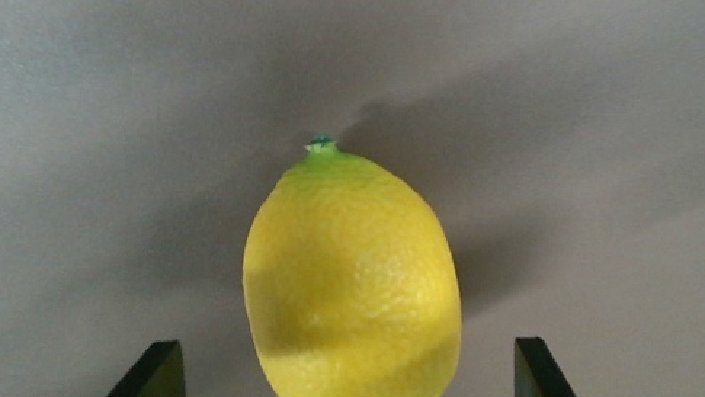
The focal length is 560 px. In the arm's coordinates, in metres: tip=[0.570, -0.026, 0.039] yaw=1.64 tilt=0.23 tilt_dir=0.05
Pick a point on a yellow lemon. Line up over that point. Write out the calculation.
Yellow lemon: at (352, 293)
Where the gripper would land: (350, 346)
Offset right in the image ≈ 0.002 m
Offset up in the image ≈ 0.023 m
Image right, in the arm's axes = (cos(yaw), sin(yaw)) = (cos(1.64), sin(1.64)) = (-0.069, 0.998)
Image up, in the arm's axes = (-sin(yaw), cos(yaw)) = (-0.998, -0.069)
Move = offset right * image right + offset up * image up = 0.002 * (-0.069, 0.998) + 0.023 * (-0.998, -0.069) = (-0.023, 0.000) m
New position = tip + move = (0.570, -0.026) + (-0.023, 0.000) = (0.547, -0.026) m
Distance to move = sqrt((-0.023)^2 + 0.000^2) = 0.023 m
Lined up before moving (within 0.02 m)? 0.023 >= 0.02, so no
